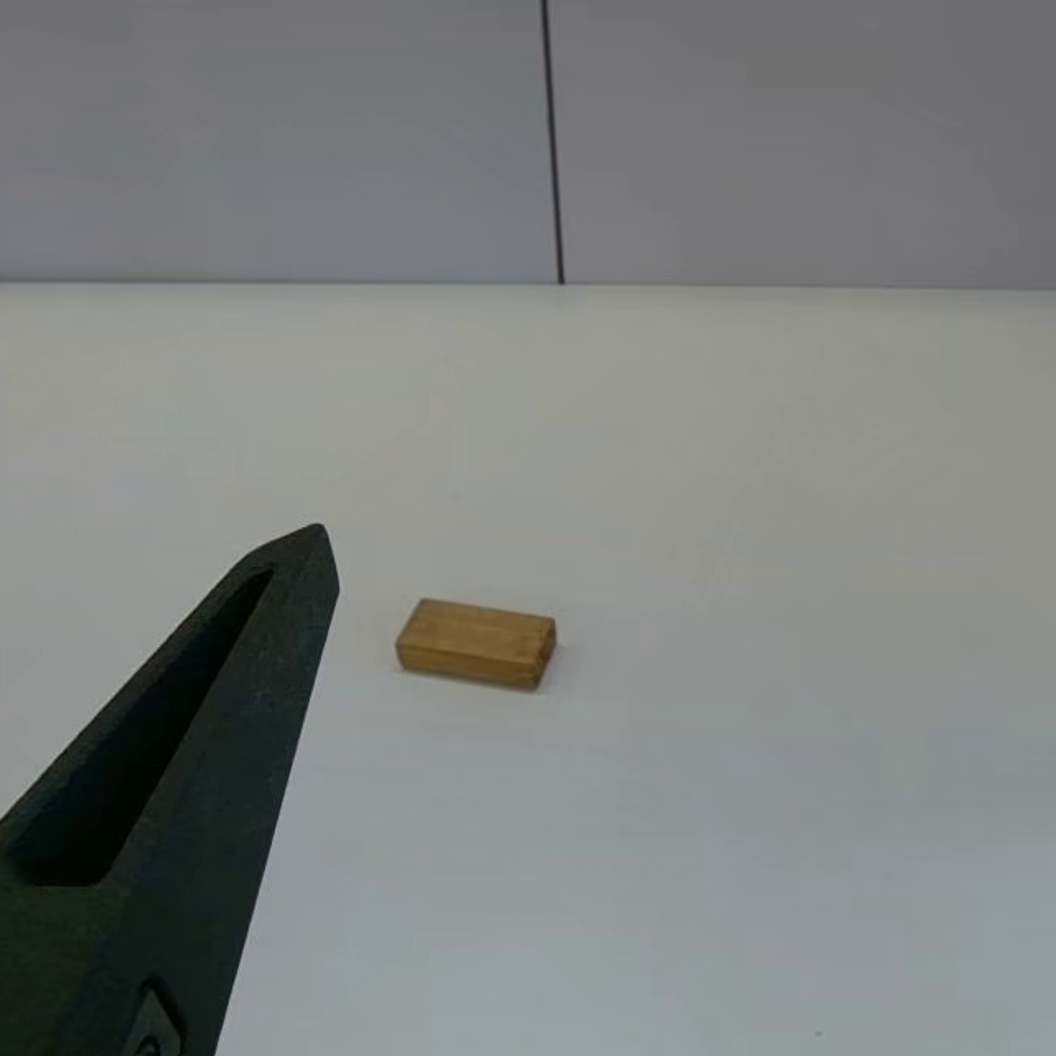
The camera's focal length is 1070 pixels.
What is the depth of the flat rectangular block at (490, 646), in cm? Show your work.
Physical size ≈ 6.0 cm
Endpoints: (400, 631), (550, 656)
Apparent size = √((550 − 400)² + (656 − 631)²) = 152 px
Distance from the camera = focal length × physical size / apparent size = 1070 × 6.0 / 152 = 42.2 cm
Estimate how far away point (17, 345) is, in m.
0.650
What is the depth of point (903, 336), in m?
0.636
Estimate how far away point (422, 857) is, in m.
0.349
